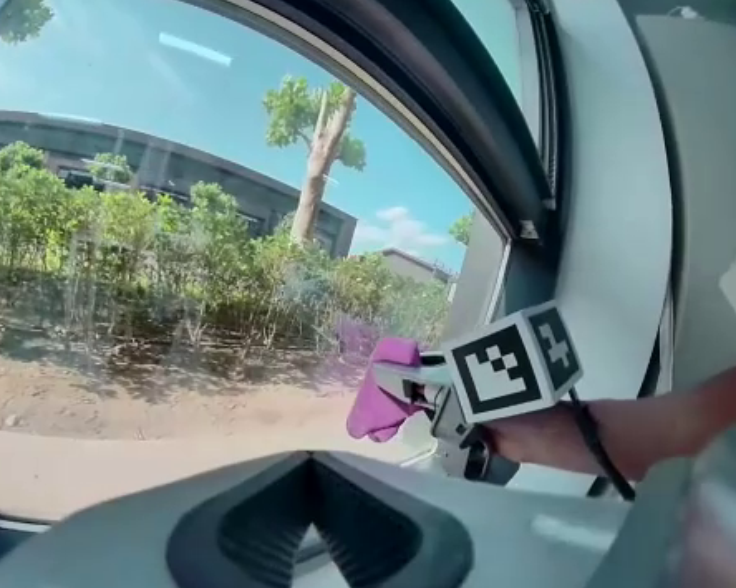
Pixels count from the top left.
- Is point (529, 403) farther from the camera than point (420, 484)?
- Yes.
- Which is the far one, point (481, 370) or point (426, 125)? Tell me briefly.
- Point (426, 125) is further away.
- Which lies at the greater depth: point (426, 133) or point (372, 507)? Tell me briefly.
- That would be point (426, 133).
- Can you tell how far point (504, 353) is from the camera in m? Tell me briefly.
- 0.162 m, roughly.
